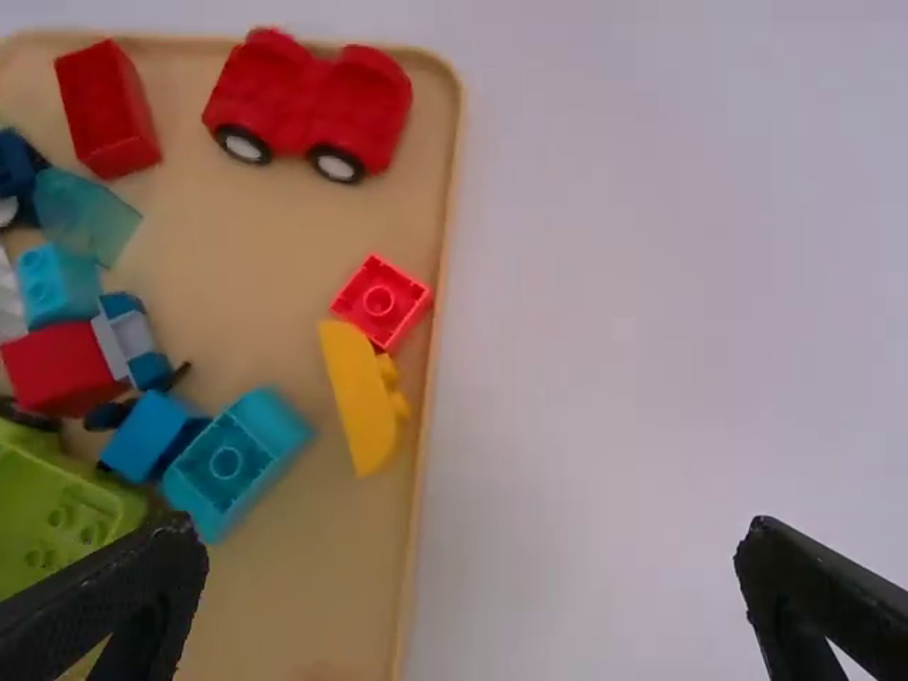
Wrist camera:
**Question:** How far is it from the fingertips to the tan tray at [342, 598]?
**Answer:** 6.3 in from the fingertips.

